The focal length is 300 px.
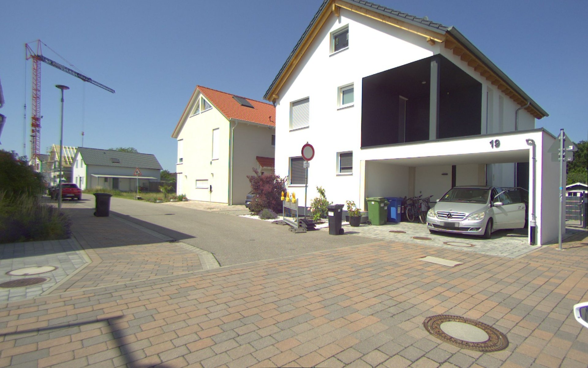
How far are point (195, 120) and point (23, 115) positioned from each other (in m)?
52.4

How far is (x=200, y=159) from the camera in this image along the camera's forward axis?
79.2 ft

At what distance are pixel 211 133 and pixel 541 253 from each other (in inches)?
815

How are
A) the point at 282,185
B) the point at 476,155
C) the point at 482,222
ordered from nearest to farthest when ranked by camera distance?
the point at 482,222, the point at 476,155, the point at 282,185

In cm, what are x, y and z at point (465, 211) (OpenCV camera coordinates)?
(499, 71, 889)

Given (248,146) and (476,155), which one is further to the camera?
(248,146)

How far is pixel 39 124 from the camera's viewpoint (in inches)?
2318

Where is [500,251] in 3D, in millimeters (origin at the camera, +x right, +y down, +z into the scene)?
(4553, 1402, 6726)

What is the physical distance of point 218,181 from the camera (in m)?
21.9

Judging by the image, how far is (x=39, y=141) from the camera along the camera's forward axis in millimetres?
58937

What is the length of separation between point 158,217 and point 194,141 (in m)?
13.1

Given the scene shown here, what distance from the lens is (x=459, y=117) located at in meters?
13.7

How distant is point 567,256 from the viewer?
251 inches

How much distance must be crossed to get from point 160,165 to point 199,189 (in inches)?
1716

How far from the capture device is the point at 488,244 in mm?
7519

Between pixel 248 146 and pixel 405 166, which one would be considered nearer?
pixel 405 166

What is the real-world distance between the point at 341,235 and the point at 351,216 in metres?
2.81

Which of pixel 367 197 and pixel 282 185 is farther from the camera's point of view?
pixel 282 185

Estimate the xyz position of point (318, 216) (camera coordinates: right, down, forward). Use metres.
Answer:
(1.03, 1.36, 14.08)

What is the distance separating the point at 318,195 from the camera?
1429 cm

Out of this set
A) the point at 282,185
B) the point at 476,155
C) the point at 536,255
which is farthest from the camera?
the point at 282,185

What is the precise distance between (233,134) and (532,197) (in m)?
17.3

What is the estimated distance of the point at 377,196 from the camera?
1192 cm
